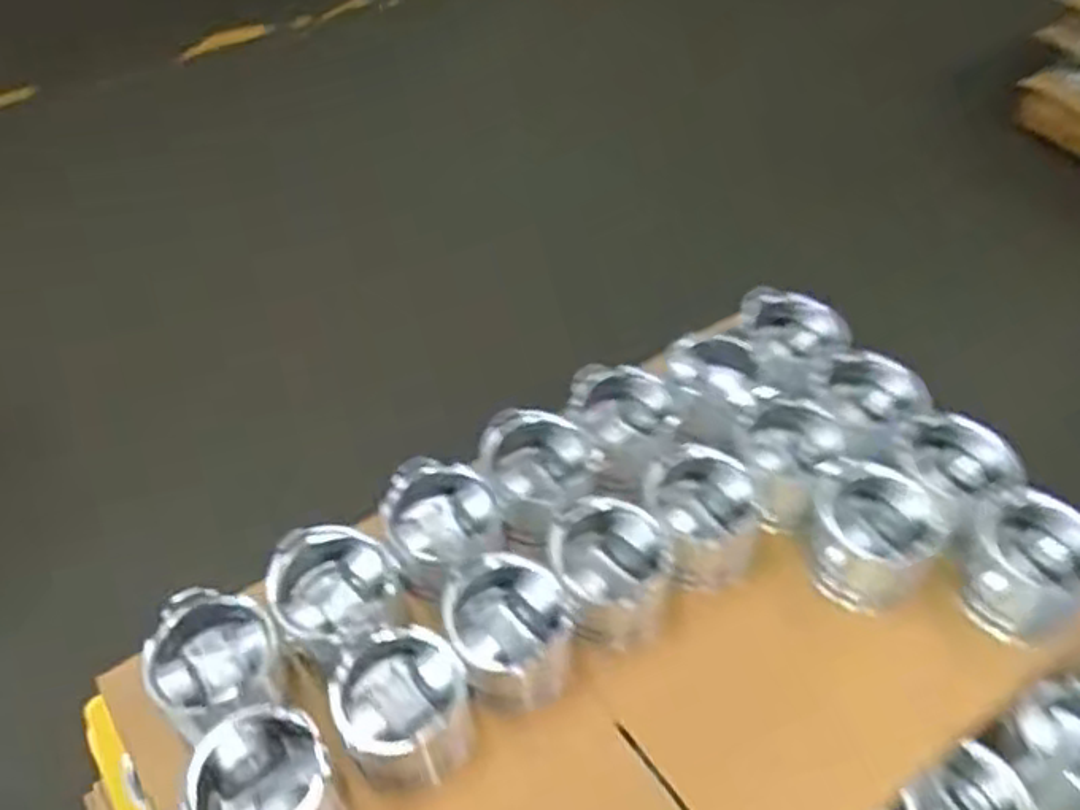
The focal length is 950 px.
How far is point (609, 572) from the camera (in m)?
0.712
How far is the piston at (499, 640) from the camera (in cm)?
72.0
